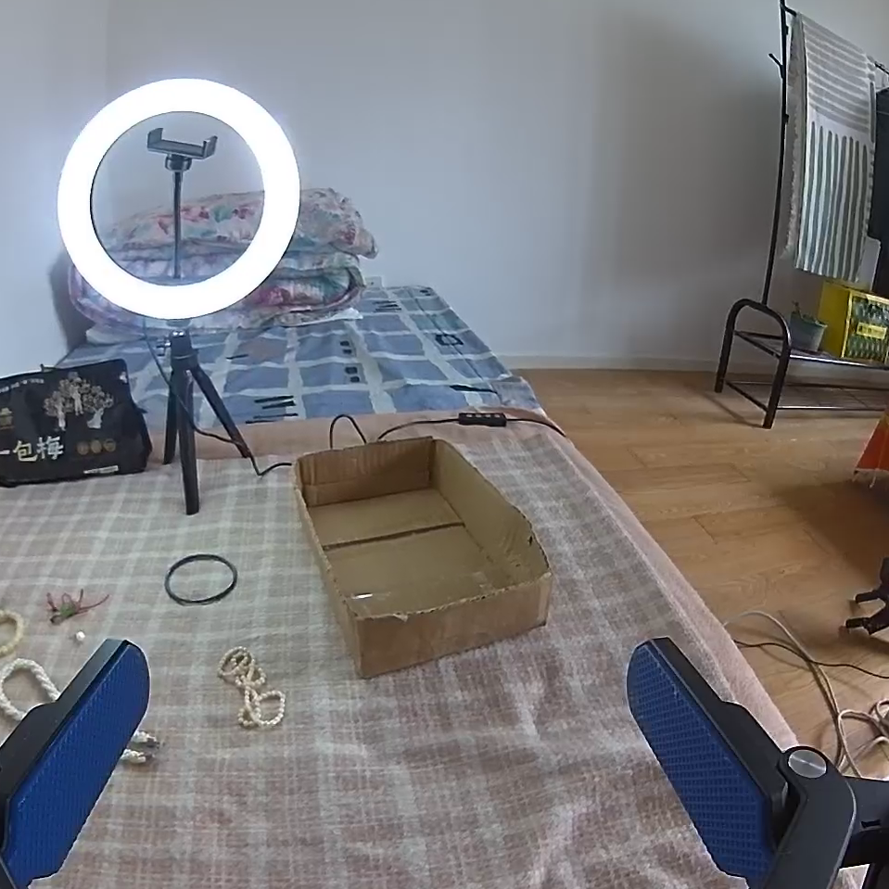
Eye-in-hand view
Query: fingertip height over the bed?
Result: 24.2cm
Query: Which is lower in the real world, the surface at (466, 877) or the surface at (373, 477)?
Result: the surface at (466, 877)
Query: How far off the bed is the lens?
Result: 33.8cm
